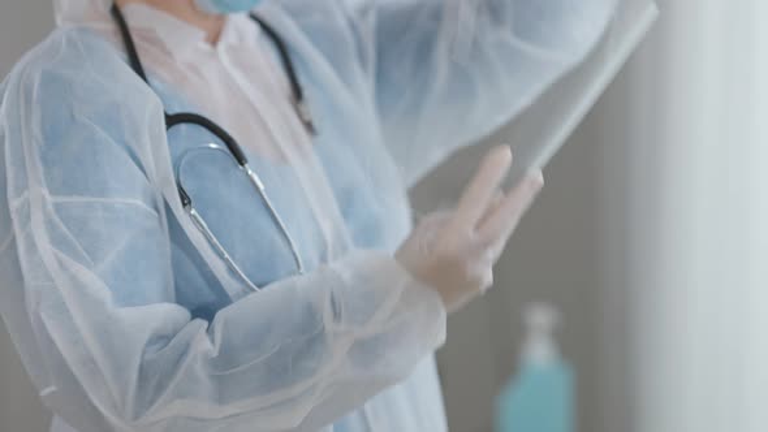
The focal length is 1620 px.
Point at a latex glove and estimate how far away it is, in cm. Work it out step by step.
Location: (470, 233)
Edge pixels: (430, 286), (535, 171)
Apparent size = √((535 - 430)² + (286 - 171)²) = 156 px
Actual size ≈ 16.0 cm
Distance from the camera = focal length · actual size / apparent size = 1620 · 16.0 / 156 = 166.2 cm
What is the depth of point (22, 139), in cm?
170.6
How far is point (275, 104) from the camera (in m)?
1.941
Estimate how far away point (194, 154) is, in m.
1.802
